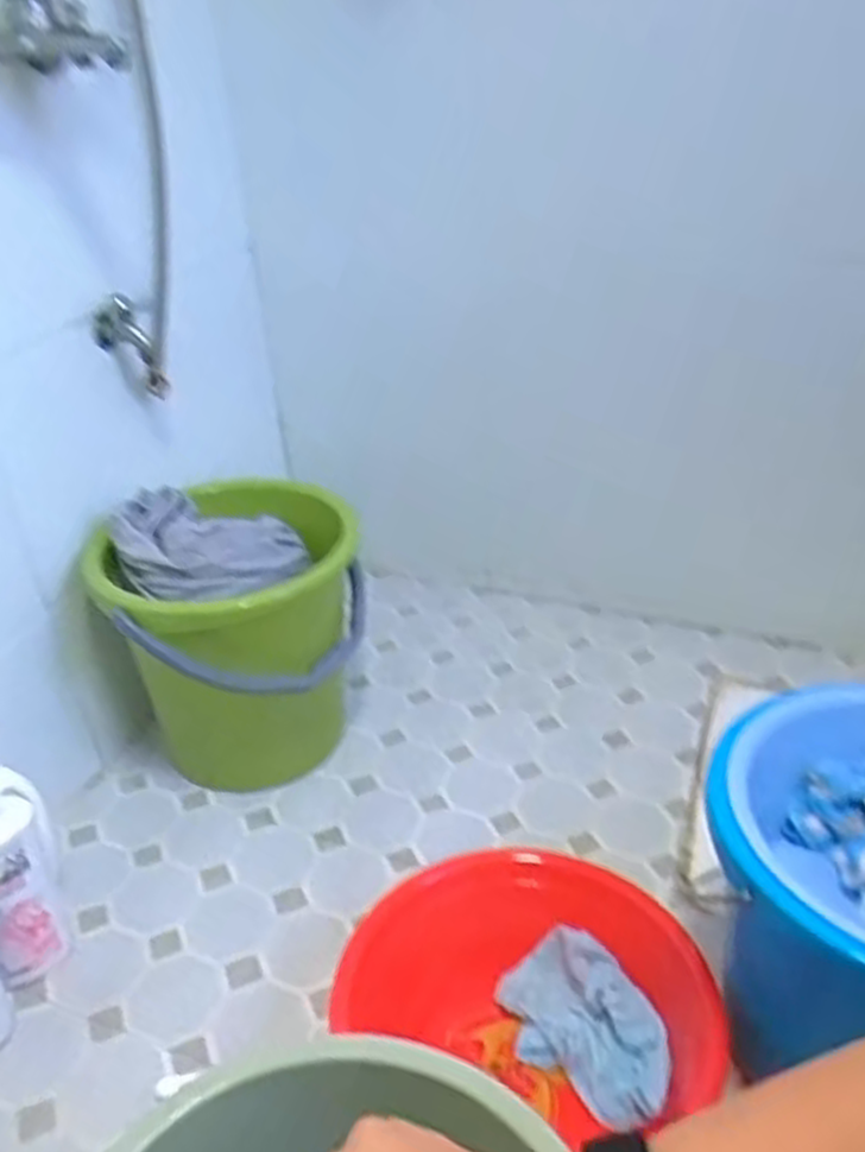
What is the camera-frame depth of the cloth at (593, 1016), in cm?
84.6
